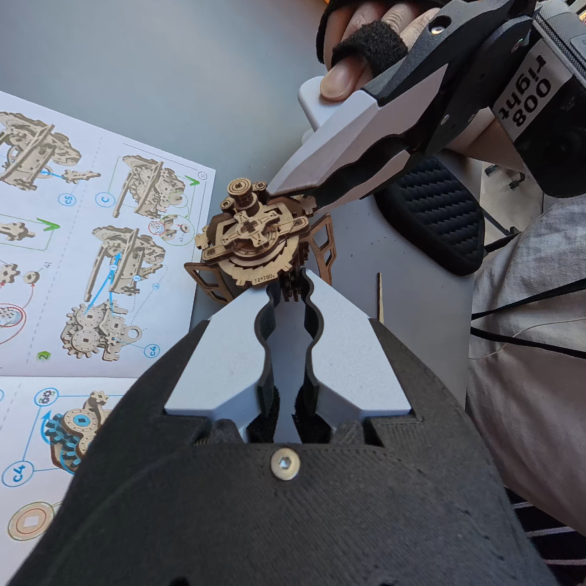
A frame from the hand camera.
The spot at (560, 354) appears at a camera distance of 22.9 centimetres.
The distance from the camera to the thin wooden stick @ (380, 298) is 24.0 centimetres.
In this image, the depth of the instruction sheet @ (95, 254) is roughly 14.4 centimetres.
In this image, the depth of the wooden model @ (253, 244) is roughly 11.2 centimetres.
